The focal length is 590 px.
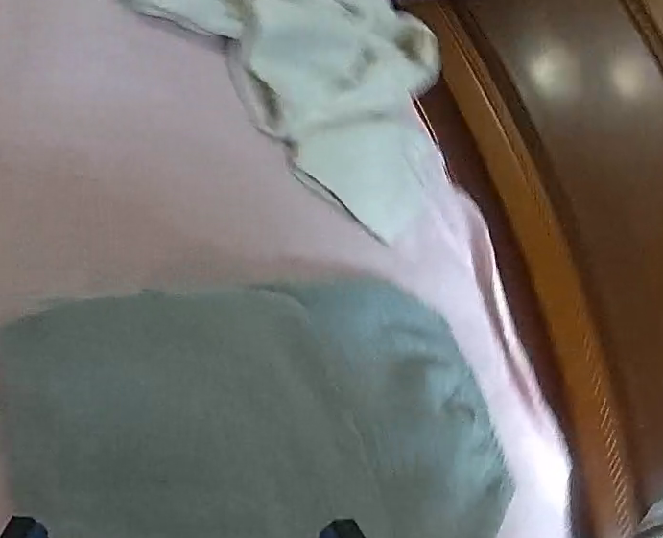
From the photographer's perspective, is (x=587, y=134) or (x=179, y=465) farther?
(x=587, y=134)

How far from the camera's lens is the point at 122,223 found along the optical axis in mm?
222

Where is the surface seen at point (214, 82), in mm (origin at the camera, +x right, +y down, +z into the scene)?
(-61, -107, 320)

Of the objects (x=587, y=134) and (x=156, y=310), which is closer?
(x=156, y=310)

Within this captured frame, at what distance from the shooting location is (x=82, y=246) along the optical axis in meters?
0.201

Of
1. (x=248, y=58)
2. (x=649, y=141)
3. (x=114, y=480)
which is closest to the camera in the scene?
(x=114, y=480)

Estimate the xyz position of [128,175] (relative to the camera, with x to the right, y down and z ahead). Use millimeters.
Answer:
(-83, -41, 235)

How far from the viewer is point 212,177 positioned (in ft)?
0.926

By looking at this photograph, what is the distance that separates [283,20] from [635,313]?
0.495 m

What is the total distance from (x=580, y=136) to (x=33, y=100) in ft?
1.948

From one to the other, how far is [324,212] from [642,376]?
465 millimetres

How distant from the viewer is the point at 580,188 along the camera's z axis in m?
0.631

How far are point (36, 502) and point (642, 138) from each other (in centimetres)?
69.4

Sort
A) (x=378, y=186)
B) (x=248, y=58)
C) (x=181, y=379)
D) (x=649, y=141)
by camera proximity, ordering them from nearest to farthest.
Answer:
(x=181, y=379)
(x=248, y=58)
(x=378, y=186)
(x=649, y=141)

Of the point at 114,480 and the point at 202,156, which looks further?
the point at 202,156

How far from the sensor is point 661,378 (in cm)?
60.0

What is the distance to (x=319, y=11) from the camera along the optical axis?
382 mm

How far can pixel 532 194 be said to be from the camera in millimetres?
632

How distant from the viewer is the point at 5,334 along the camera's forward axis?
6.34 inches

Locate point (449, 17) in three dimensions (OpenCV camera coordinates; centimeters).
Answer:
(15.5, -30.4, 66.2)

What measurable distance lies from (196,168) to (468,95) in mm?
467

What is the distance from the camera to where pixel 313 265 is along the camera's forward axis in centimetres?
32.4

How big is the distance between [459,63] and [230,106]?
42.2 centimetres
